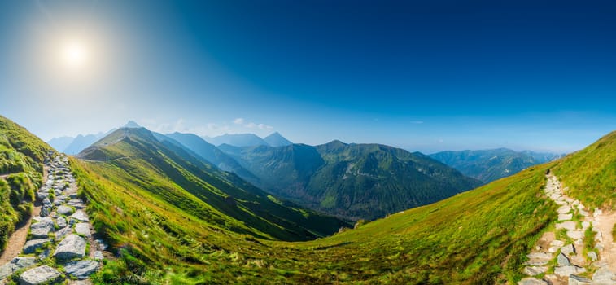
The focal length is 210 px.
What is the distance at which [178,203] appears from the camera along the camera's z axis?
76.8 meters

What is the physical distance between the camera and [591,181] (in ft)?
72.8

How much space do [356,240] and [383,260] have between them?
21.7 m

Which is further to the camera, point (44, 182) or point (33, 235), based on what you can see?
point (44, 182)

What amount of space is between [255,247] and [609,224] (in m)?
36.5

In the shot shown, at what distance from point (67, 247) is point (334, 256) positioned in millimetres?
29300

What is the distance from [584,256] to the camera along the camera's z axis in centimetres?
1406

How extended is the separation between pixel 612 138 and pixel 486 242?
46.1 meters

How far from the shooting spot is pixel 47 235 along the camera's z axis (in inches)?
467

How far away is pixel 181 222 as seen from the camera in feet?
119

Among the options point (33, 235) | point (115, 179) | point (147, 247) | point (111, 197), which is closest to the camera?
point (33, 235)

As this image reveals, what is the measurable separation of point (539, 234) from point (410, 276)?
11380 mm

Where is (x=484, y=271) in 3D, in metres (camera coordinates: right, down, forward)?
(14.07, 10.28, 17.05)

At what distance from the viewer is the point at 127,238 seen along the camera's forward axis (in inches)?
566

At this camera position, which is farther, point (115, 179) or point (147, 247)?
point (115, 179)

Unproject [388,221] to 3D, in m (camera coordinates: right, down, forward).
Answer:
(25.77, 25.38, 68.44)

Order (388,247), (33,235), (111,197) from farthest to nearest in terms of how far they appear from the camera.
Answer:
(388,247) > (111,197) > (33,235)

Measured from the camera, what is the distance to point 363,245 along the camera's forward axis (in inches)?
1538

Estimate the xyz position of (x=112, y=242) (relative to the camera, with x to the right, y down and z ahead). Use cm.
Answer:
(-1190, 608, 1304)

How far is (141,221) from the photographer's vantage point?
874 inches

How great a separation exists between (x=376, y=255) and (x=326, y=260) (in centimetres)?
699

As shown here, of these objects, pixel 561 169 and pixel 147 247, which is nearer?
pixel 147 247

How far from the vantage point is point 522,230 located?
20.5m
